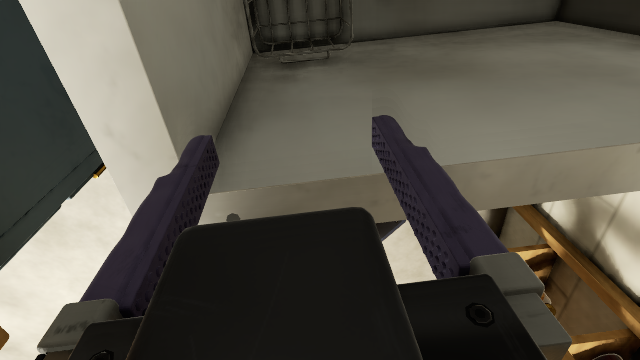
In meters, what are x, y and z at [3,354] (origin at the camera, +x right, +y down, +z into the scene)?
(-1.613, 0.889, 1.633)

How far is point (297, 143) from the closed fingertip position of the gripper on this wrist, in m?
0.19

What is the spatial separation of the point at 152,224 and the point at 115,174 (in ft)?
0.68

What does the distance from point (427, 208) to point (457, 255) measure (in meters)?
0.02

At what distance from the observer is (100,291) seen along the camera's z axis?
82mm

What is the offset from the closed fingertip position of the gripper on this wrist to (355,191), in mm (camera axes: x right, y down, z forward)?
(47, 32, 134)

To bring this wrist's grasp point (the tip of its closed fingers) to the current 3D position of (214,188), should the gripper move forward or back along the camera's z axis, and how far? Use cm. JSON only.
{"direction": "forward", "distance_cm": 12.8}

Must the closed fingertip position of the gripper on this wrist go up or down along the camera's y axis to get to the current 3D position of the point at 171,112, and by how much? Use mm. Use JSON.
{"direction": "up", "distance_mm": 35}

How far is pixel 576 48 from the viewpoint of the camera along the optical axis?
588 mm

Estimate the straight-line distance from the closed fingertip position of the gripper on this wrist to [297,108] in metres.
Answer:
0.29

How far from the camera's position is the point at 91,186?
115.7 cm

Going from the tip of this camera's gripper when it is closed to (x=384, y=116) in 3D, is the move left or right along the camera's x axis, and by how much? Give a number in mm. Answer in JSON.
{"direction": "right", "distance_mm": 46}

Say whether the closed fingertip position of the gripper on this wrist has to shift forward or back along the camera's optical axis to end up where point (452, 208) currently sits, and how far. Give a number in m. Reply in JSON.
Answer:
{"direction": "back", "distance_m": 0.070}

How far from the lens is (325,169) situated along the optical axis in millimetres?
306

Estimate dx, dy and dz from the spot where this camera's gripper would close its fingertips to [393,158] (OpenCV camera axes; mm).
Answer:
(43, 12, -36)

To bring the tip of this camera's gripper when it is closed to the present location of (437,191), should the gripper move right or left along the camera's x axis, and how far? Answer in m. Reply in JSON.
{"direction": "right", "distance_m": 0.052}

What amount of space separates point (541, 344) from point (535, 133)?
1.091 feet

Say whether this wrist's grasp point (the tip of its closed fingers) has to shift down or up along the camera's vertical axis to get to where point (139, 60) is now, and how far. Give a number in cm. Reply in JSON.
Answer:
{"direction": "up", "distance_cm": 6.3}

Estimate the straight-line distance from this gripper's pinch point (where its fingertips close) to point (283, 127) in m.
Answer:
0.24

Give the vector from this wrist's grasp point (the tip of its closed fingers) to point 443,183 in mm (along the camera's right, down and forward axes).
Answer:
(55, 22, -58)
